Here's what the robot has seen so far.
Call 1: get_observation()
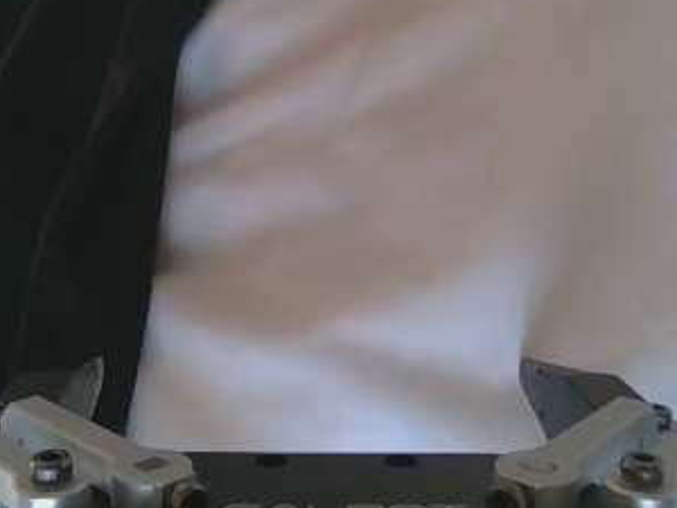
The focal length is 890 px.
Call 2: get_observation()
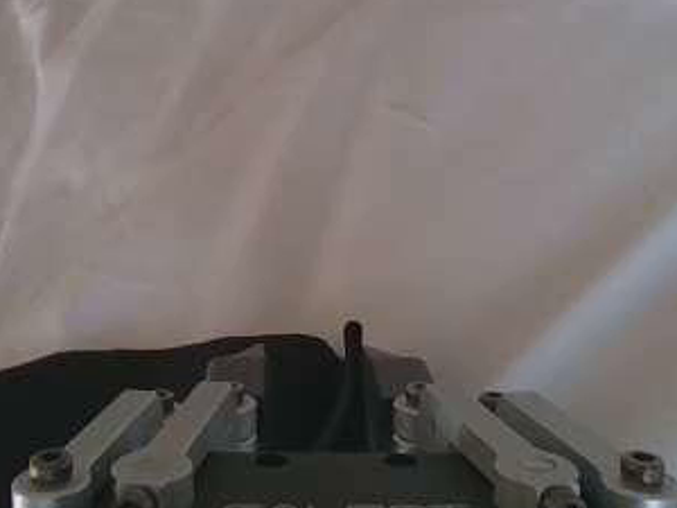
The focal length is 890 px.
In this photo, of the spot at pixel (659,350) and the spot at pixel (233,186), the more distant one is the spot at pixel (233,186).
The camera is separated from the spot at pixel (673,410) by 19.0 cm.
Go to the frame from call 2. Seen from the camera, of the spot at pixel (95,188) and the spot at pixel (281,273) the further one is the spot at pixel (95,188).
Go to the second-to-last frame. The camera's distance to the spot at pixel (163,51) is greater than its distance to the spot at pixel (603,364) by 13.2 cm.
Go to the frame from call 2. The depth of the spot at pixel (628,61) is 25.9 cm.
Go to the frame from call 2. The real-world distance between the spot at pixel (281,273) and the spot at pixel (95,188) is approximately 14.4 cm.
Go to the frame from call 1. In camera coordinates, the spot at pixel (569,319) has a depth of 23.0 cm.
